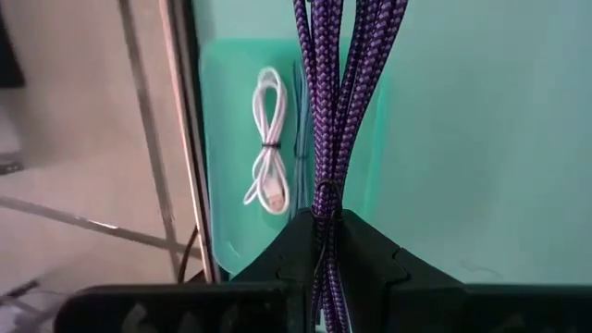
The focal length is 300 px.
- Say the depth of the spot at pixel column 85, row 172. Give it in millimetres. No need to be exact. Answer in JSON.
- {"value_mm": 1906}
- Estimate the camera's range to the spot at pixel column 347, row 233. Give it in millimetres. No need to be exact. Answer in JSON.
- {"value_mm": 88}
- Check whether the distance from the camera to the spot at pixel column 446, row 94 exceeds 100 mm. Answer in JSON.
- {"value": true}
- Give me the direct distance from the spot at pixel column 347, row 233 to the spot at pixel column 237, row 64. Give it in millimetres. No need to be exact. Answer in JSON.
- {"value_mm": 225}
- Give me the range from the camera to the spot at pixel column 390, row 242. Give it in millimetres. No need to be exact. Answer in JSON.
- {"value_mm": 78}
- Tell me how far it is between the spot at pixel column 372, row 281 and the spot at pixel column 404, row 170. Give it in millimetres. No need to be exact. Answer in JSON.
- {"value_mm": 174}
